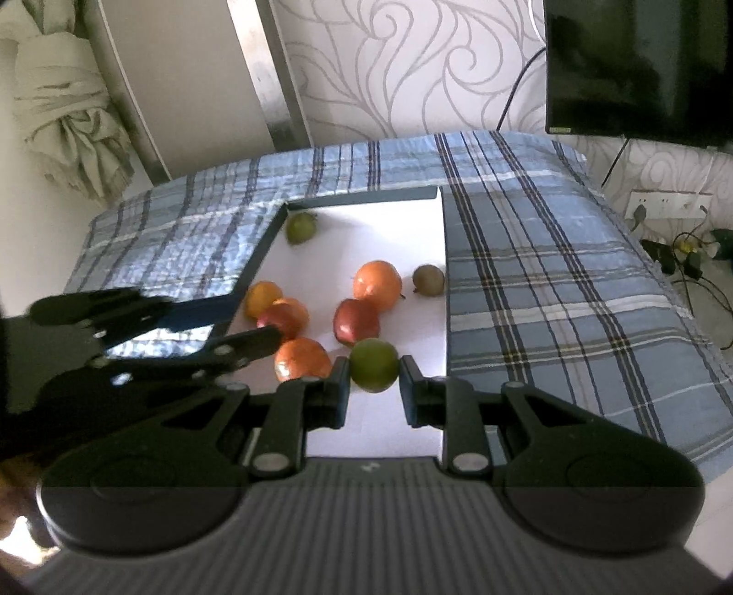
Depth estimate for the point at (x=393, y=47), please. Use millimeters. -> Around 498mm.
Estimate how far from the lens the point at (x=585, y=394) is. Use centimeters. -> Around 18.6cm.
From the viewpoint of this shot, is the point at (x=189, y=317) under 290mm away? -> Yes.
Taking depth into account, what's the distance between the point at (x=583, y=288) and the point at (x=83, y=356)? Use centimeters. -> Around 34.7cm.
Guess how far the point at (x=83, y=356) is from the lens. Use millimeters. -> Around 115mm.
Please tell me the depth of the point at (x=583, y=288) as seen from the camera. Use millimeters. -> Around 252mm.
